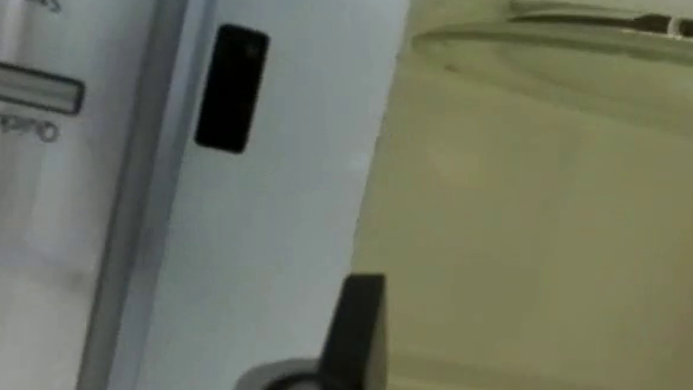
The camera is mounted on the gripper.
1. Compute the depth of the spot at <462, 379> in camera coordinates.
Estimated at 52.6cm.
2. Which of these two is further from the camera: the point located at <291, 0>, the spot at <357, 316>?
The point located at <291, 0> is farther.
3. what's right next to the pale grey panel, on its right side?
A plain yellowish-beige area is directly to the right of it.
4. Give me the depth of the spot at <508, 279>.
It's 52.4cm away.
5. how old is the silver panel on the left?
Can't tell its age from a photo.
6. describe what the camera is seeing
A blurry, tilted close-up of a silver-grey appliance-like panel with some lettering and a black rectangle, beside a yellowish-beige area, with a dark part poking up at the bottom.
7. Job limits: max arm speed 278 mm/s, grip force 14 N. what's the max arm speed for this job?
278 mm/s
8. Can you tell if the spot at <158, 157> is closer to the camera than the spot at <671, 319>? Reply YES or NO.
YES.
